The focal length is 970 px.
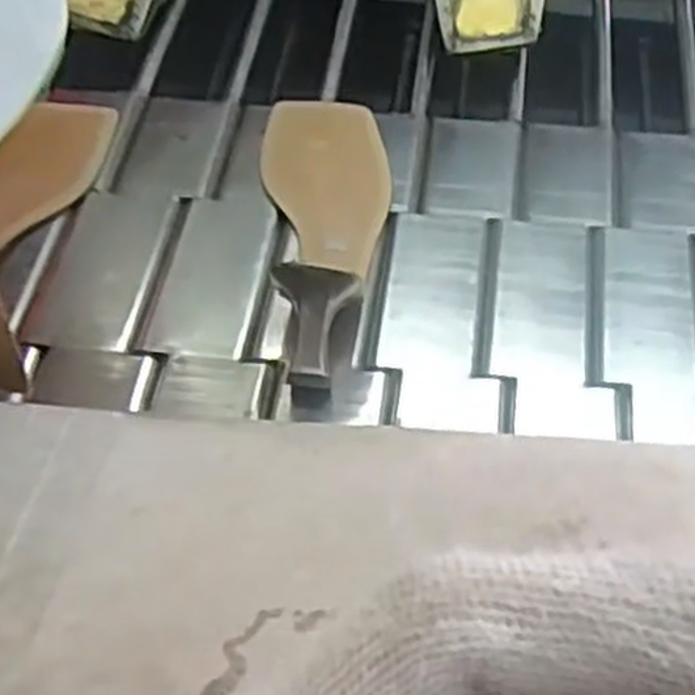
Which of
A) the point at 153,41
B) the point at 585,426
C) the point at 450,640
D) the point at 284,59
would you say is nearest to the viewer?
the point at 450,640

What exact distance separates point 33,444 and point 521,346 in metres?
0.26

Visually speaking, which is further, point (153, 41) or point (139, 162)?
point (153, 41)

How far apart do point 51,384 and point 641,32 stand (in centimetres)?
74.7

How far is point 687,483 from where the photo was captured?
0.41 m

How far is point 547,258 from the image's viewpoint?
587mm

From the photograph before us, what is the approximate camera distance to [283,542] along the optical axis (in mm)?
405

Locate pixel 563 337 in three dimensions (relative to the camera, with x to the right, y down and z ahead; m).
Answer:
(0.124, -0.006, 0.549)

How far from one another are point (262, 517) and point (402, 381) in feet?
0.49

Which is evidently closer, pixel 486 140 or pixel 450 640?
pixel 450 640

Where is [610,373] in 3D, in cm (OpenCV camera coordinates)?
(14.7, 1.4, 53.0)

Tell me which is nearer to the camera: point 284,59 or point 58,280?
point 58,280

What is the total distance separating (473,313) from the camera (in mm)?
563

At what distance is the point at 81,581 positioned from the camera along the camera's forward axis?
40.5cm

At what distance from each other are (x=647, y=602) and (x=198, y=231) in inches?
21.00

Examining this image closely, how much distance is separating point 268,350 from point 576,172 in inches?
9.44

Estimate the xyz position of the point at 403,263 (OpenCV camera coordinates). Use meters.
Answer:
(0.035, -0.049, 0.588)

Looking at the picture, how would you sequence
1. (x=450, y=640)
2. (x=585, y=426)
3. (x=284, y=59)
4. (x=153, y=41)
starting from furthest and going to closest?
(x=284, y=59)
(x=153, y=41)
(x=585, y=426)
(x=450, y=640)

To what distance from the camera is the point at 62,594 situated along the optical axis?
403 mm

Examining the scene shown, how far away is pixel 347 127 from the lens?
66.2 cm

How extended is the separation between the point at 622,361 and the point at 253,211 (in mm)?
248

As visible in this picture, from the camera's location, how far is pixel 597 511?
16.11 inches

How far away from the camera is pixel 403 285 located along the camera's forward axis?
578 mm
